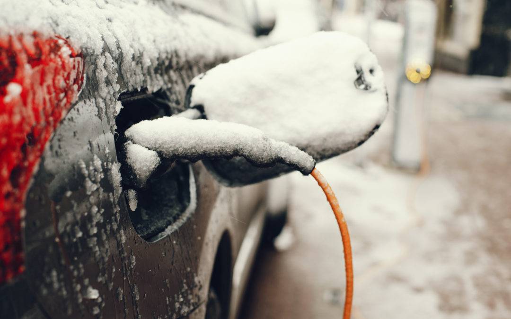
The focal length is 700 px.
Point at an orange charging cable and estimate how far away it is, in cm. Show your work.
Pixel: (344, 239)
Endpoints: (317, 169), (349, 317)
Span in the image = √((349 - 317)² + (317 - 169)²) = 151 px
Real span ≈ 18.4 cm
Depth = focal length × real span / span in the image = 700 × 18.4 / 151 = 85.3 cm
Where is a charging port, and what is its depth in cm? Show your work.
Pixel: (165, 179)
Endpoints: (136, 91), (164, 235)
Span in the image = √((164 - 136)² + (235 - 91)²) = 147 px
Real span ≈ 16.3 cm
Depth = focal length × real span / span in the image = 700 × 16.3 / 147 = 77.6 cm
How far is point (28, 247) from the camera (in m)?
0.58
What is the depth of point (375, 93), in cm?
81.5
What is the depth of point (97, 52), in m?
0.67
